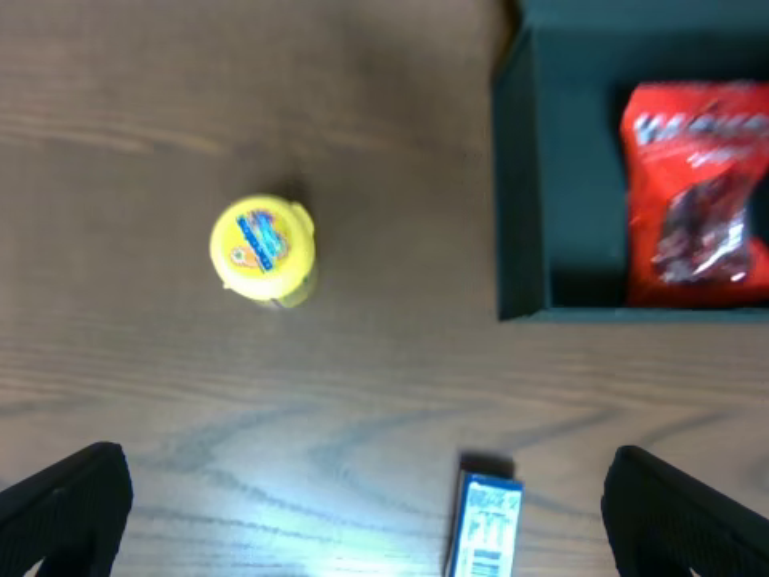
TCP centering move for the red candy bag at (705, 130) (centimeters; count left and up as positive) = -23.0, 1.5
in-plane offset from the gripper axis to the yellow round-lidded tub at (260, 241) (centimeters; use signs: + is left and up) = 5.4, -2.8
